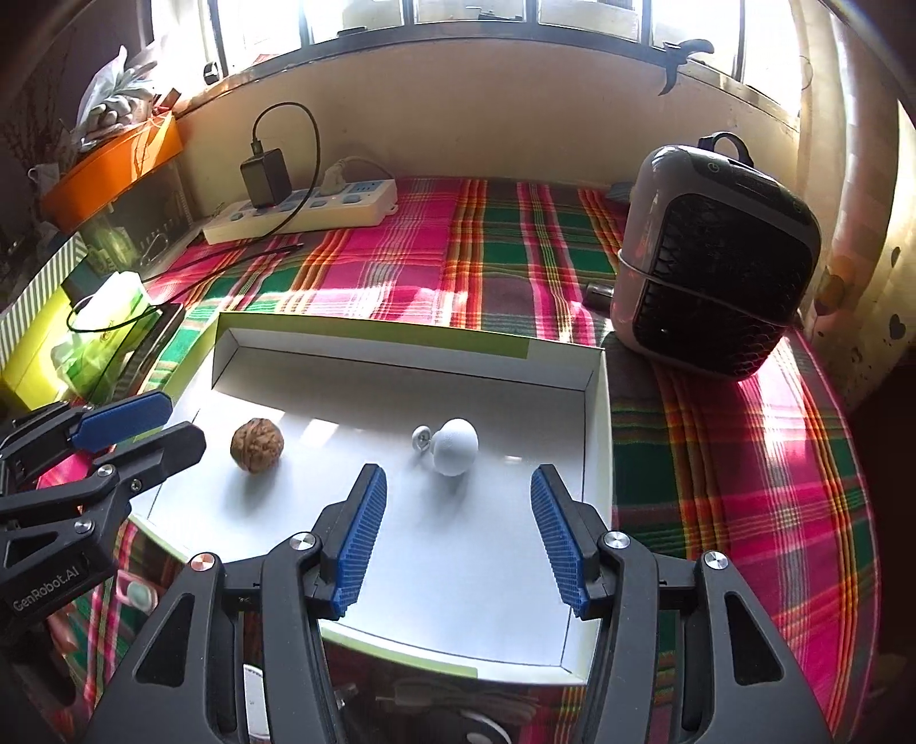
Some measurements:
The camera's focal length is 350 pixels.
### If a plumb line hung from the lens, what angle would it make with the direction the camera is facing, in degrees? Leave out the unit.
39

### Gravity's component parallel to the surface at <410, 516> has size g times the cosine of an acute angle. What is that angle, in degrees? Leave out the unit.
89

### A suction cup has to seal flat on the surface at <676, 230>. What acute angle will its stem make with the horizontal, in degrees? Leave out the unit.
4

